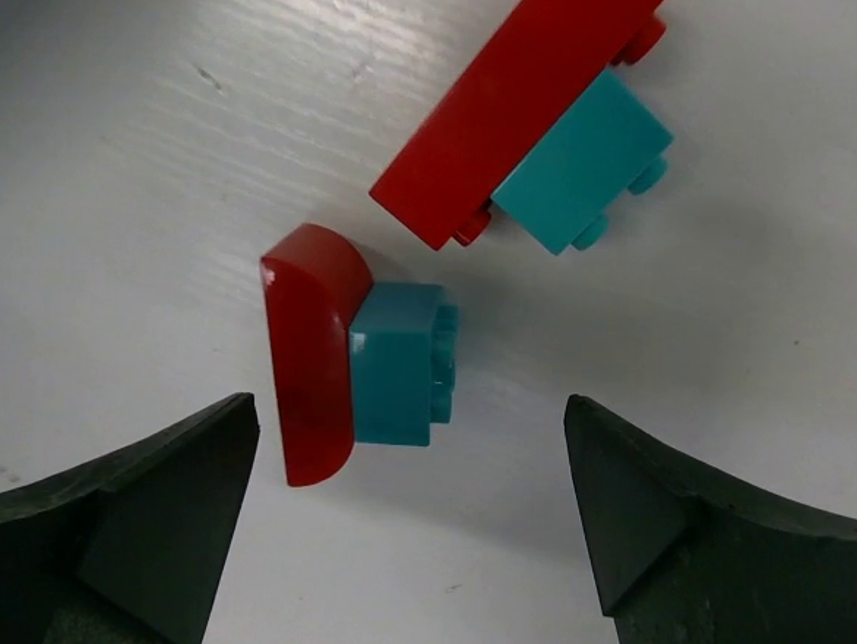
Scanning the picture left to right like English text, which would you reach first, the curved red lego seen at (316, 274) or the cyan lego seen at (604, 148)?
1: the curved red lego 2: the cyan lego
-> 1
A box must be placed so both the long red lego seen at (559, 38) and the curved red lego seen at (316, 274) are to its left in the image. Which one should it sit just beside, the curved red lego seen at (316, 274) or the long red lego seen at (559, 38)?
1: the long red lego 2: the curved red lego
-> 1
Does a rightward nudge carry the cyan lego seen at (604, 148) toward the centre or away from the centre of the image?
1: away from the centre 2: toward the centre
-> 1
